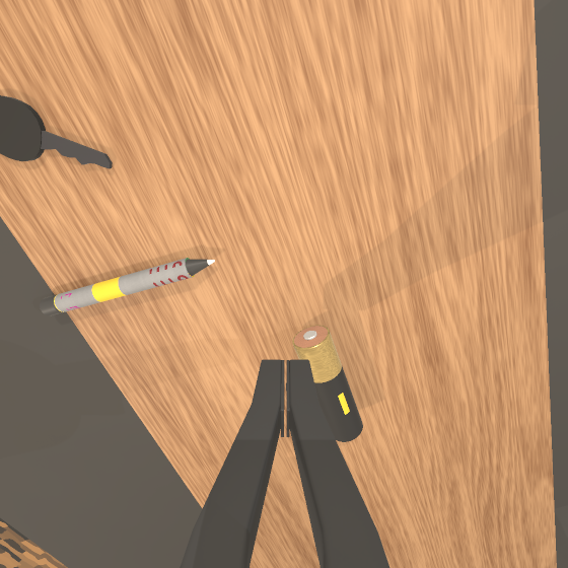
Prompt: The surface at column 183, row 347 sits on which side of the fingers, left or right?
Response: left

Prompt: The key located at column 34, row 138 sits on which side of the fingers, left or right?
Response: left

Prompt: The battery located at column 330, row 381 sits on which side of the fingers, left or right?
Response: right

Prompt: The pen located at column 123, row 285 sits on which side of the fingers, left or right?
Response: left

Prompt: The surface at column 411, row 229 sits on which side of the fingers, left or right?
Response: right

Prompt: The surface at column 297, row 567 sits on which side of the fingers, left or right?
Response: right

